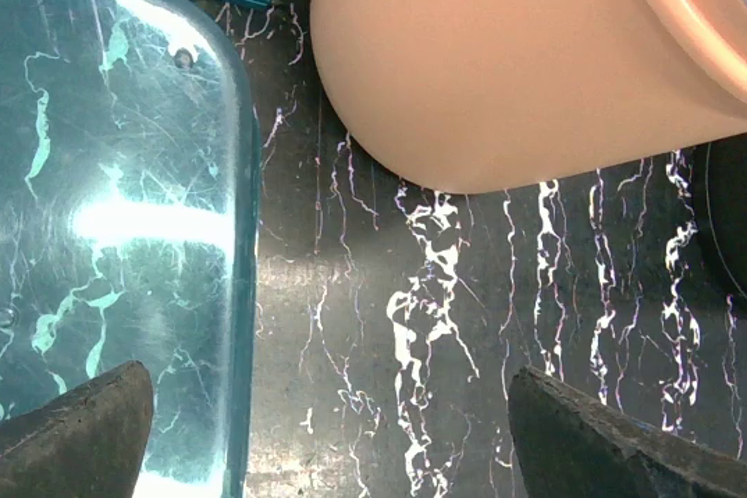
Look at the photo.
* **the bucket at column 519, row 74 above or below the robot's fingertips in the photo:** Above.
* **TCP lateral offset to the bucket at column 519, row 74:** Right 0.079 meters.
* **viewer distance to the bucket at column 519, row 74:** 0.253 meters.
